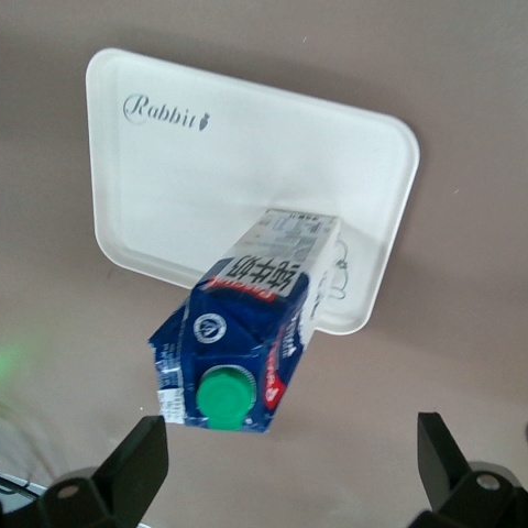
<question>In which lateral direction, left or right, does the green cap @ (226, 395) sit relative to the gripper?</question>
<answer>To line up with the green cap @ (226, 395), the gripper must shift left.</answer>
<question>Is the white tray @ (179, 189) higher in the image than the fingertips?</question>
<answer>Yes.</answer>
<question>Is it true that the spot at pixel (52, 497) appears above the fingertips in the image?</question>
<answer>No.</answer>
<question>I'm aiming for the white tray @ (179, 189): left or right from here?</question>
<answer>Relative to the end effector, the white tray @ (179, 189) falls on the left.</answer>
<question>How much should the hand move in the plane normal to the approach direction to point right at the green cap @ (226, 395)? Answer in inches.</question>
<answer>The sideways and vertical offset from the gripper's axis to the green cap @ (226, 395) is 1.6 in left and 0.8 in down.</answer>
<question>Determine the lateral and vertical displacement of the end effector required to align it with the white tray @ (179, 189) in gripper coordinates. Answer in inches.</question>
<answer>The in-plane displacement from the gripper axis to the white tray @ (179, 189) amounts to 4.9 in left and 4.1 in up.</answer>
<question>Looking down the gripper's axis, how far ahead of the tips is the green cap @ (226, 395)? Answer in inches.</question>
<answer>The green cap @ (226, 395) lies ahead of the gripper tips, along the gripper axis, by 2.8 in.</answer>
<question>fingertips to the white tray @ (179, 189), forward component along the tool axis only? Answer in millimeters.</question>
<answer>The axial distance from the jaws to the white tray @ (179, 189) is 265 mm.</answer>
